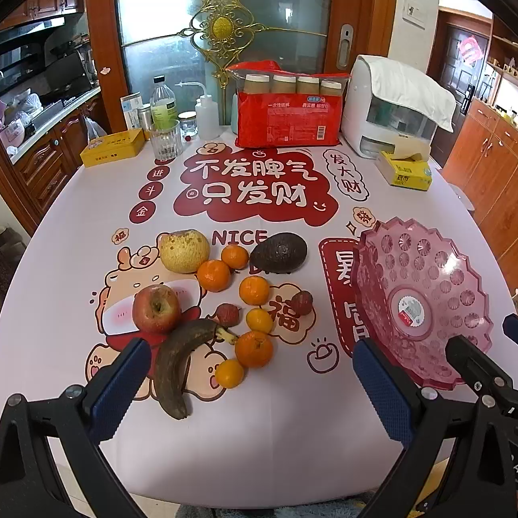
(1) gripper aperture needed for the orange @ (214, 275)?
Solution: Measured across, the orange @ (214, 275) comes to 45 millimeters.
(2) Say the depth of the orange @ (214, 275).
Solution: The orange @ (214, 275) sits 324 millimeters from the camera.
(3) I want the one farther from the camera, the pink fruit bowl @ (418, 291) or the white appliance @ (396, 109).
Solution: Comparing how far the pink fruit bowl @ (418, 291) and the white appliance @ (396, 109) are from the camera, the farther is the white appliance.
